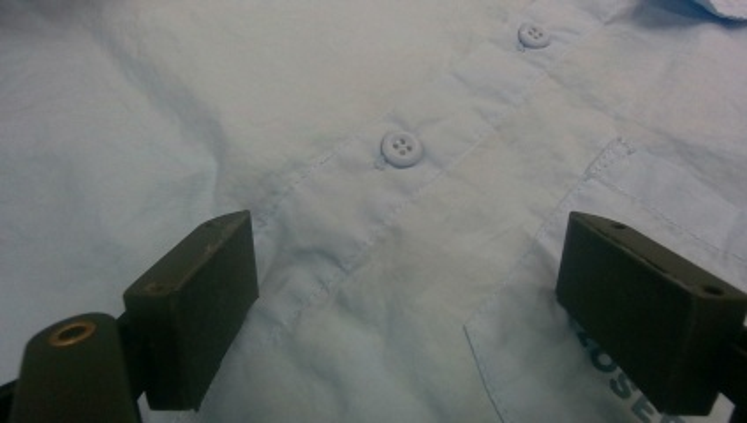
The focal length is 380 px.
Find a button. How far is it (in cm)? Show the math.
Position in the image: (402, 150)
Endpoints: (381, 149), (423, 149)
Size in the image = 423 − 381 = 42 px
True size ≈ 1.5 cm
Distance = focal length × true size / size in the image = 380 × 1.5 / 42 = 13.6 cm
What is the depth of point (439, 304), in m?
0.096
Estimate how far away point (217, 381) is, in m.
0.088
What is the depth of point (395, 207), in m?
0.129
